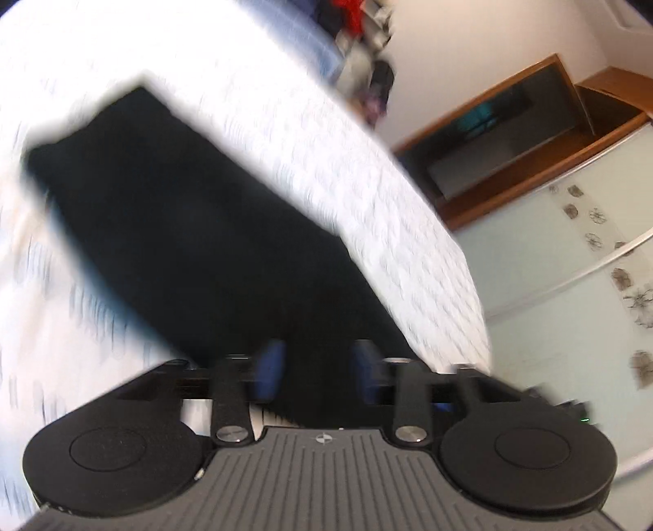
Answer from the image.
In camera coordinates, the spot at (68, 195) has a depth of 16 cm.
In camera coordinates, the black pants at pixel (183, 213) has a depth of 24 cm.
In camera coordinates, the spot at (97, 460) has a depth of 4 cm.
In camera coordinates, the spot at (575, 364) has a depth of 70 cm.
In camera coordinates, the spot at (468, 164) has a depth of 366 cm.
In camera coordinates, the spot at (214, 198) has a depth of 27 cm.
